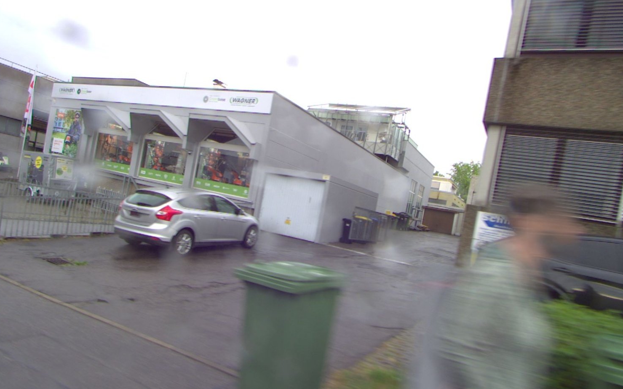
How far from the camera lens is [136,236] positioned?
28.7 feet

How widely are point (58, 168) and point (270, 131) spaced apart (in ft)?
35.5

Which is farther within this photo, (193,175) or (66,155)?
(66,155)

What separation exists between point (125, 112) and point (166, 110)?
2.80m

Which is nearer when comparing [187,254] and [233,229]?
[187,254]

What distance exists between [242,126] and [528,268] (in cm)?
1552

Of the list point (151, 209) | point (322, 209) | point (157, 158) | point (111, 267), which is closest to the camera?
point (111, 267)

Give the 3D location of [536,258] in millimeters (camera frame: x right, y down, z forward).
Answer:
(786, 218, 1502)

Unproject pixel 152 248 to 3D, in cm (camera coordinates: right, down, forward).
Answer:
(-383, 125, 973)

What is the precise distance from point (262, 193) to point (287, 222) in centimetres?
156

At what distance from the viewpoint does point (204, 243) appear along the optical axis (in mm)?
9824

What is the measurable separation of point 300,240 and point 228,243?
5.07m

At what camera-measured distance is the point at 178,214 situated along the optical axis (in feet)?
29.4

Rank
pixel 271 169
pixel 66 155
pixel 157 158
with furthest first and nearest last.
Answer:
pixel 66 155
pixel 157 158
pixel 271 169

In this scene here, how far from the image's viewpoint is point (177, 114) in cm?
1859

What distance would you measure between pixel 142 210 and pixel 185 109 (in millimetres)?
10557

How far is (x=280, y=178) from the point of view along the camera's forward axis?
52.7 ft

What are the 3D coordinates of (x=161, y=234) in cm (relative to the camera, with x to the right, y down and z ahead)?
(-319, 82, 866)

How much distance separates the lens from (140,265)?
8.11 metres

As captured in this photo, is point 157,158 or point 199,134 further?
point 157,158

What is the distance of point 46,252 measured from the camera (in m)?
8.04

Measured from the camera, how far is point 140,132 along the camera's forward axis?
64.0ft

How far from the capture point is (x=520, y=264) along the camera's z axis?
4.85 ft
